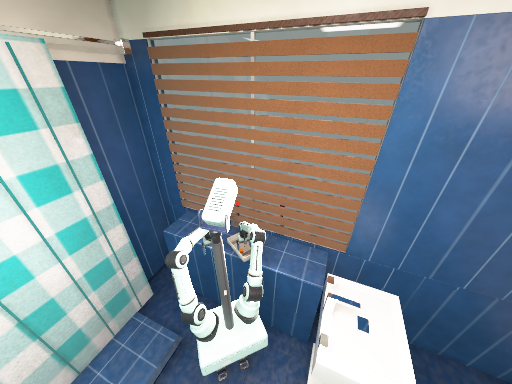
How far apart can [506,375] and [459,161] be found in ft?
6.334

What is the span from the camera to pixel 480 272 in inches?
50.94

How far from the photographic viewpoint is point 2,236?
1.010m

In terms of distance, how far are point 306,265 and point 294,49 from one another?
1.478 metres

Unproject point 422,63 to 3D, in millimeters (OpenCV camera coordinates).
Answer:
(799, -617, 952)

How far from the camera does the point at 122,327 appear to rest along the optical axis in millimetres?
1815

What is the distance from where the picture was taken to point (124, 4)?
1.392 meters

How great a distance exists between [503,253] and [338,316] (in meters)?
1.065

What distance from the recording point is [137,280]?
1866mm

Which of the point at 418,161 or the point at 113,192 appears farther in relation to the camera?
the point at 113,192

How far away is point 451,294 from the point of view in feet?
4.739

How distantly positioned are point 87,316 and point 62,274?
454mm

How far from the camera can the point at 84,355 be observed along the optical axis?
5.049 ft

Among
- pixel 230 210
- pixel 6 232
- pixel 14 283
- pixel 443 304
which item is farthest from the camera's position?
pixel 443 304

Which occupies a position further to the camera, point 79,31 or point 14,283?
point 79,31

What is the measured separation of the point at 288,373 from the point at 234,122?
2.072 metres

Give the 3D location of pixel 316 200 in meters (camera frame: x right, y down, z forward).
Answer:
(0.460, 0.065, 1.508)

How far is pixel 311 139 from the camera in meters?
1.311

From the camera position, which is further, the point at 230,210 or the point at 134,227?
the point at 134,227

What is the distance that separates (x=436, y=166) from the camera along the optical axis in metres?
1.120

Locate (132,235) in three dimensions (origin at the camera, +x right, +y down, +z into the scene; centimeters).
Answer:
(-125.0, 44.0, 200.7)

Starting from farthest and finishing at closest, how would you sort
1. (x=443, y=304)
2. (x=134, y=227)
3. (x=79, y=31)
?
(x=134, y=227)
(x=443, y=304)
(x=79, y=31)

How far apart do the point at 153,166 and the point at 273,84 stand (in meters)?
1.497
